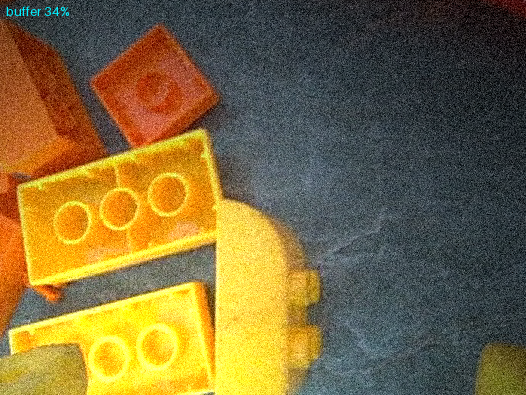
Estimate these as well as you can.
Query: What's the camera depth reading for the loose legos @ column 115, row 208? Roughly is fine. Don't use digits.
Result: one hundred eighty-two millimetres
